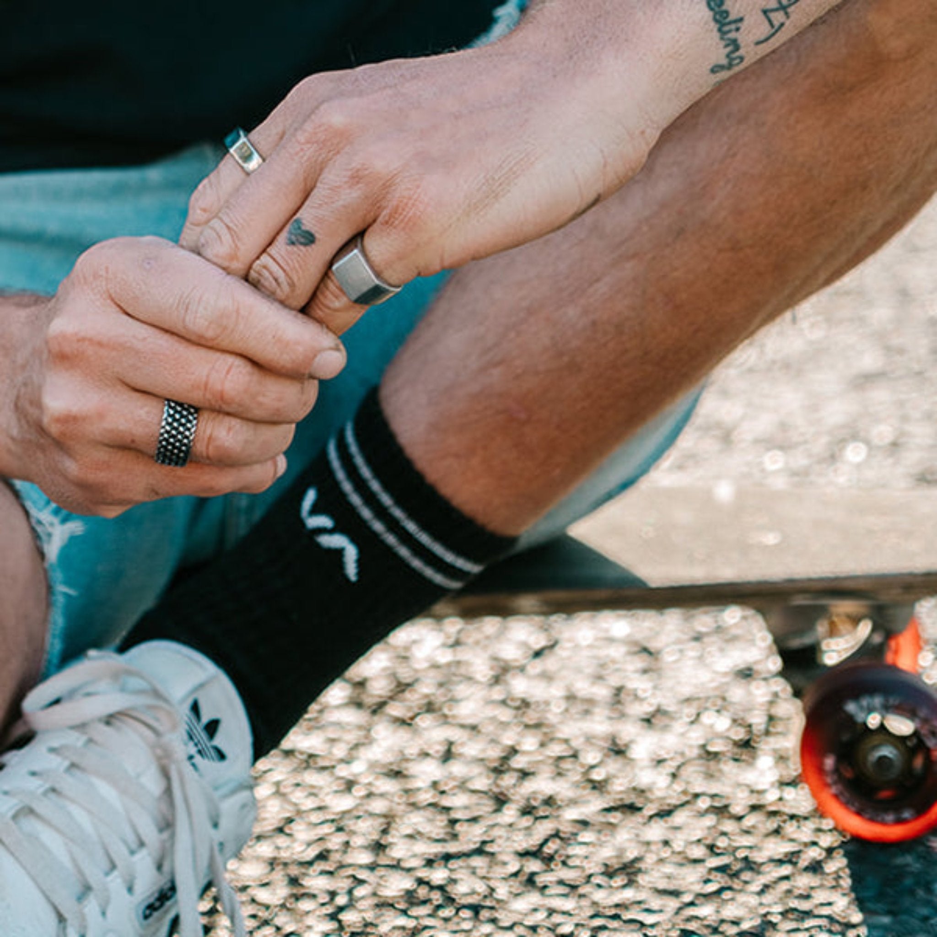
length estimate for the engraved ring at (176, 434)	2.3 centimetres.
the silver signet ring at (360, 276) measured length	2.3 centimetres.
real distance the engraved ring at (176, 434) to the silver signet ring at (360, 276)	9.0 centimetres.
